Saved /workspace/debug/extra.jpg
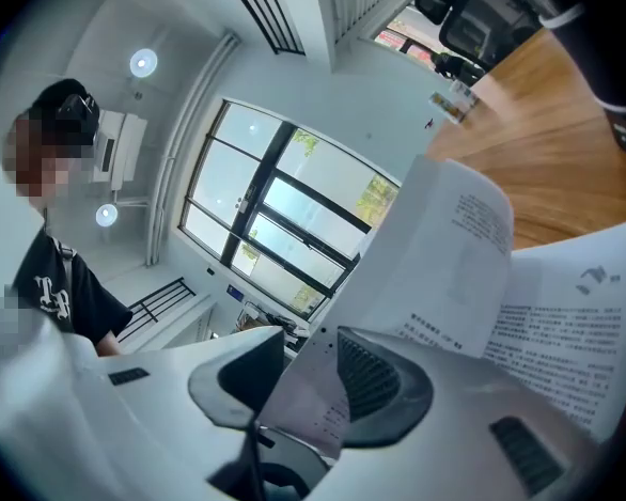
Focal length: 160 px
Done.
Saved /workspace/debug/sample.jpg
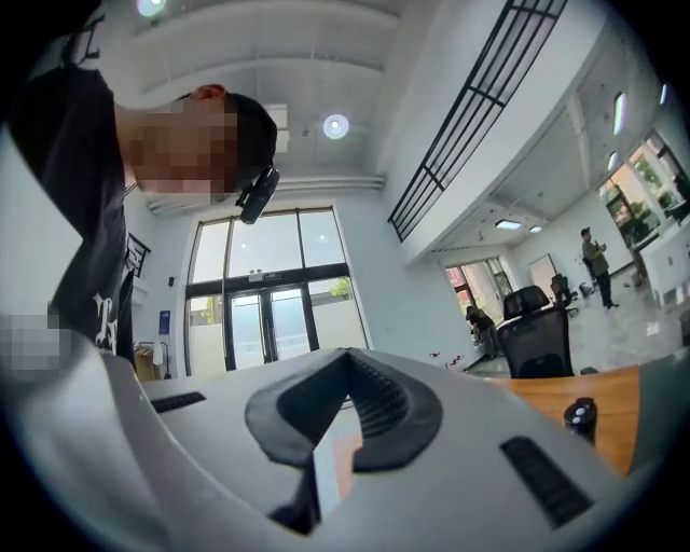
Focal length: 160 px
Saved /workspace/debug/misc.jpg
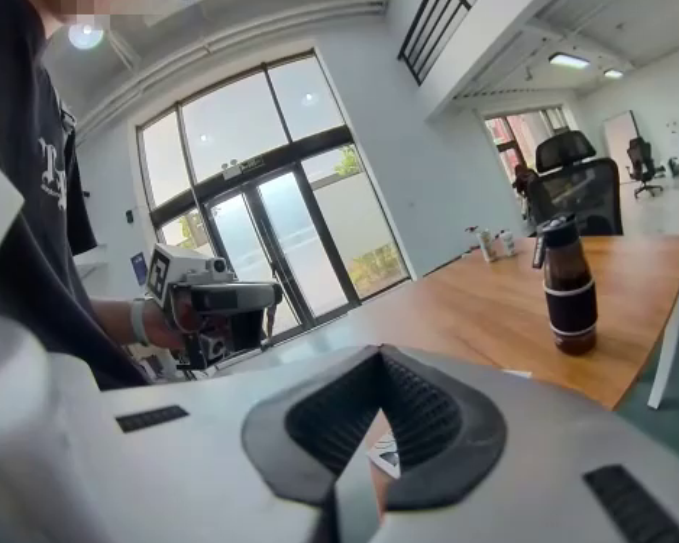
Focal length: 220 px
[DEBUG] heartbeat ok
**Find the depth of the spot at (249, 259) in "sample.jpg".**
10.7 ft

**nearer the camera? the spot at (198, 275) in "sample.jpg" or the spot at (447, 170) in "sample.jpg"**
the spot at (447, 170) in "sample.jpg"

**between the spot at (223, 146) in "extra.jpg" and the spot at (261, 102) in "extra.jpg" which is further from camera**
the spot at (223, 146) in "extra.jpg"

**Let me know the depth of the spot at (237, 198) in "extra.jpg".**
10.8 ft

